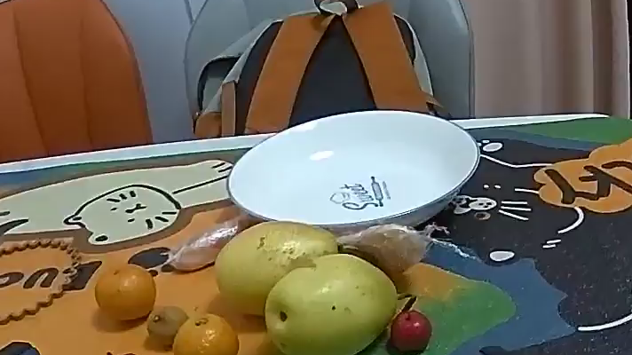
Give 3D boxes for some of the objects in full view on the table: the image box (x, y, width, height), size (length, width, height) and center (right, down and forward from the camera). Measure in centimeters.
red cherry: [388, 308, 44, 46], [2.5, 1.3, 2.1], [5.8, 9.4, 38.5] cm

